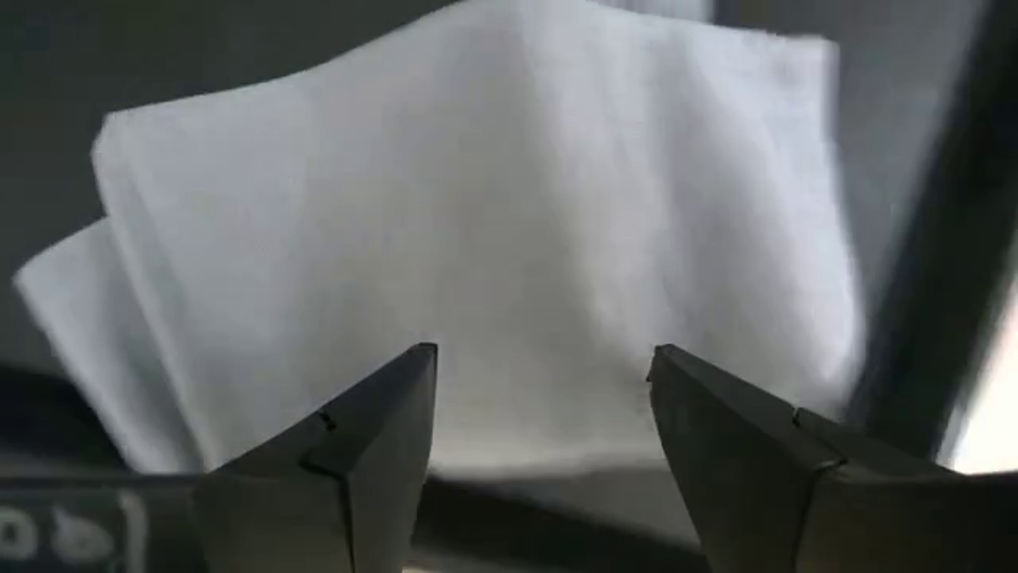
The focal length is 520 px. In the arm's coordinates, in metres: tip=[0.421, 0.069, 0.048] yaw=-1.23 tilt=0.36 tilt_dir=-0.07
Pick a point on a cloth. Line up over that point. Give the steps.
Cloth: at (528, 190)
Going straight down, the gripper lands at: (518, 343)
Offset right in the image ≈ 0.002 m
Offset up in the image ≈ 0.045 m
Image right, in the arm's axes = (cos(yaw), sin(yaw)) = (cos(-1.23), sin(-1.23)) = (0.334, -0.942)
Image up, in the arm's axes = (-sin(yaw), cos(yaw)) = (0.942, 0.334)
Move = offset right * image right + offset up * image up = 0.002 * (0.334, -0.942) + 0.045 * (0.942, 0.334) = (0.043, 0.013) m
Goal = tip + move = (0.421, 0.069) + (0.043, 0.013) = (0.464, 0.082) m
Distance to move = sqrt(0.043^2 + 0.013^2) = 0.045 m
Lined up before moving (within 0.02 m)? 0.045 >= 0.02, so no
